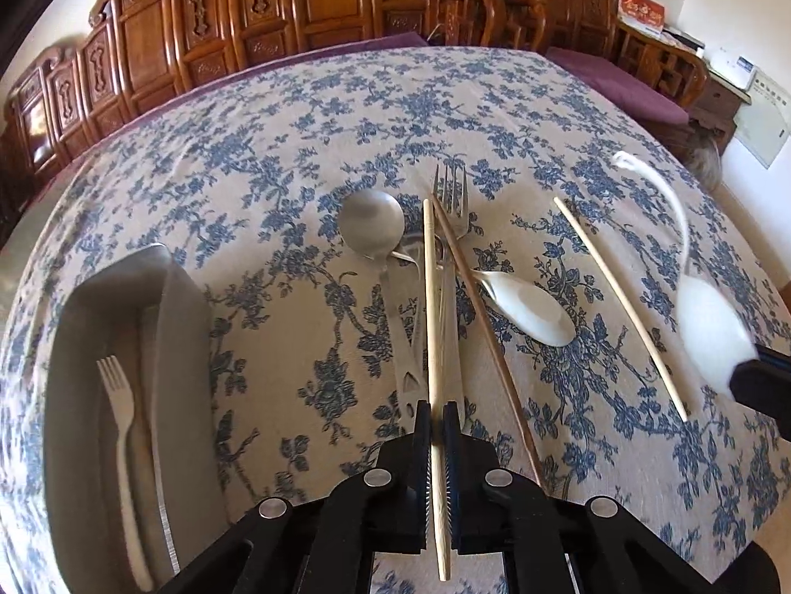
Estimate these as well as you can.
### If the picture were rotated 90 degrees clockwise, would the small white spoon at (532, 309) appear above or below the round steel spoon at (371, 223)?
below

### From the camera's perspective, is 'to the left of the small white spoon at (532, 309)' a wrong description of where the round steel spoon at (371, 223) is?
no

